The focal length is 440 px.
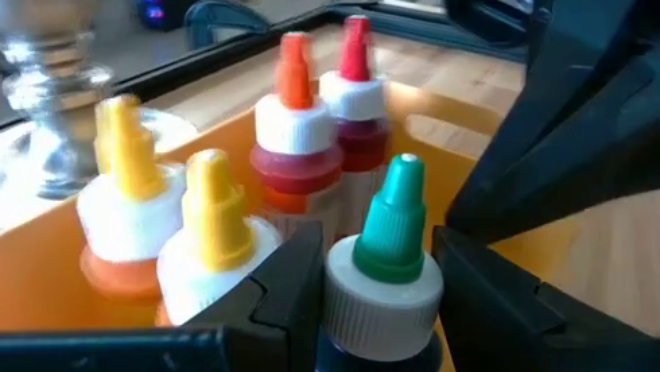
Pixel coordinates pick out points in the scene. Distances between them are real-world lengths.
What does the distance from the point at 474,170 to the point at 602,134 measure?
32 mm

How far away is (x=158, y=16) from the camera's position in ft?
10.613

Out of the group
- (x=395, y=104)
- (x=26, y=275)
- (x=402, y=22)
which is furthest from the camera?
(x=402, y=22)

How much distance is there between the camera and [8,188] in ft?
0.743

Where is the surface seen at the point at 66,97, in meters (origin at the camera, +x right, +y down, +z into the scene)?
(-0.132, -0.044, 0.222)

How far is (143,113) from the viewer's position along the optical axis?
29.6 centimetres

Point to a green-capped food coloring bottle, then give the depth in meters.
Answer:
(385, 279), 0.090 meters

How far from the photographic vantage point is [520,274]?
7.8cm

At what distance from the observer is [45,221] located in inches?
5.44

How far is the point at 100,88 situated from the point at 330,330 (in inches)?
7.94

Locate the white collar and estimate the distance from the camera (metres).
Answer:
(380, 317), 0.087 metres

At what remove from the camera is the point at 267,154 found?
166 millimetres

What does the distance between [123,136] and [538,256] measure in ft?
0.544

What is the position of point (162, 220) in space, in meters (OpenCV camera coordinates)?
(-0.044, 0.009, 0.116)

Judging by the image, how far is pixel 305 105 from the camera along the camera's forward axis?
0.159 metres

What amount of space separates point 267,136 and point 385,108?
0.059 m

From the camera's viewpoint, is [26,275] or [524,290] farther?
[26,275]

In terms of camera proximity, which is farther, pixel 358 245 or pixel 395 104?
pixel 395 104

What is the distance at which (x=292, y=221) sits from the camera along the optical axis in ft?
0.573
